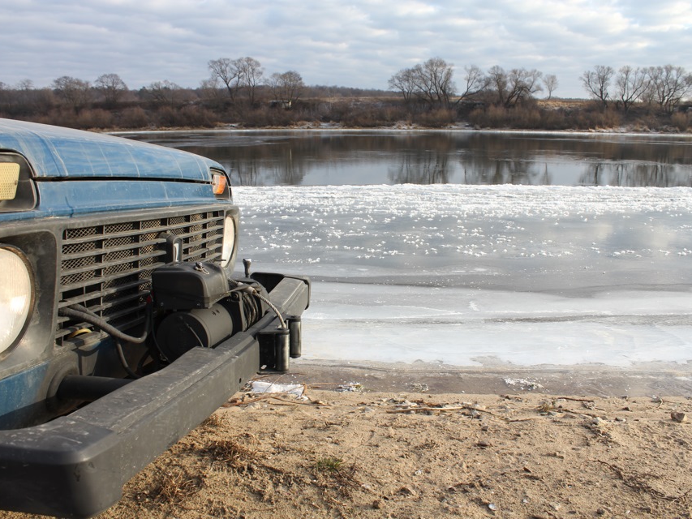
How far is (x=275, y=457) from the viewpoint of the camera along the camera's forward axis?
9.41 ft

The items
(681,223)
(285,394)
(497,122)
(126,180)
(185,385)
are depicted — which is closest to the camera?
(185,385)

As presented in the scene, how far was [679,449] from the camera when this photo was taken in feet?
9.94

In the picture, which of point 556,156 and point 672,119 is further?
point 672,119

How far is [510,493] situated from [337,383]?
1.64m

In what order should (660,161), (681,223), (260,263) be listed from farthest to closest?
(660,161) → (681,223) → (260,263)

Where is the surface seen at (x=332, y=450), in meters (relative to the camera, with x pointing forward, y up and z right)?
(2.94, -0.90, -0.07)

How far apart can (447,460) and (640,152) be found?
3355 centimetres

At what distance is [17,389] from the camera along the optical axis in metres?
1.93

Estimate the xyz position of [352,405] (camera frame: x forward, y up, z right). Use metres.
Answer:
(3.63, -0.85, 0.04)

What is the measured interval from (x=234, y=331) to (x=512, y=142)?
1668 inches

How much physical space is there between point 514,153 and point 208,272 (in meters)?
29.7

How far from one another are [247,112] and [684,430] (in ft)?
255

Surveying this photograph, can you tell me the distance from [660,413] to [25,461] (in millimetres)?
3258

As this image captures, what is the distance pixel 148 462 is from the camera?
188cm

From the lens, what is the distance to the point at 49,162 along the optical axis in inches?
79.7

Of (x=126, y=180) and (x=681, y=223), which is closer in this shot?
(x=126, y=180)

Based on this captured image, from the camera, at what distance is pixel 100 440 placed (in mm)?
1670

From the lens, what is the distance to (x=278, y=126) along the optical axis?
7067 centimetres

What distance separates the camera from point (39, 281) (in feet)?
6.33

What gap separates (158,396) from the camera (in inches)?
76.6

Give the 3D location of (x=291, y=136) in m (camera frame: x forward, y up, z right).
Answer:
(46.02, 9.11, -4.03)

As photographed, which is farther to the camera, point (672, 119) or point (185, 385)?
point (672, 119)
